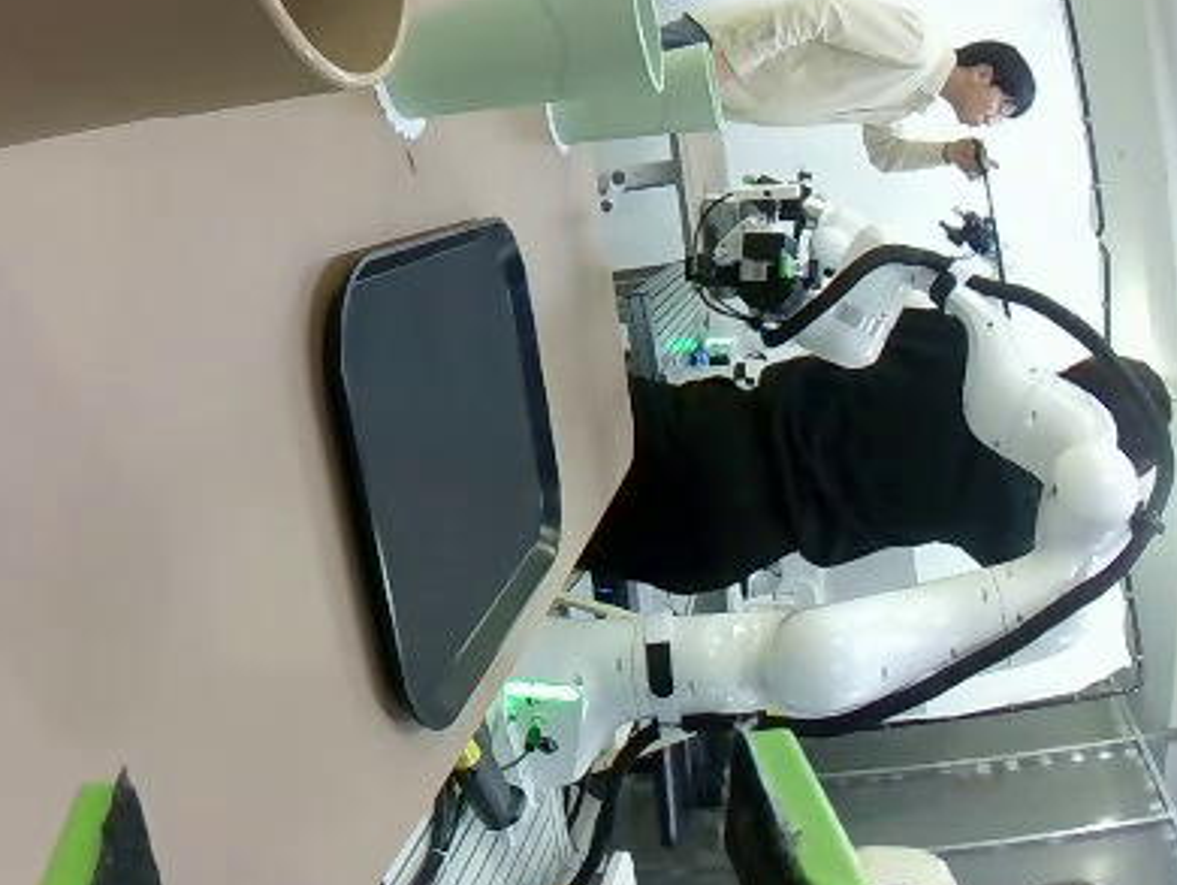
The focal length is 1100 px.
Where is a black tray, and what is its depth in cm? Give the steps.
Location: (439, 391)
Edges: (412, 240), (485, 675)
Size in the image = √((485 - 412)² + (675 - 240)²) = 441 px
Real size ≈ 26.6 cm
Distance from the camera = focal length · real size / size in the image = 1100 · 26.6 / 441 = 66.3 cm
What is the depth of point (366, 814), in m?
0.51
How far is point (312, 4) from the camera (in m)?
0.23
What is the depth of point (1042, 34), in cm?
315.4
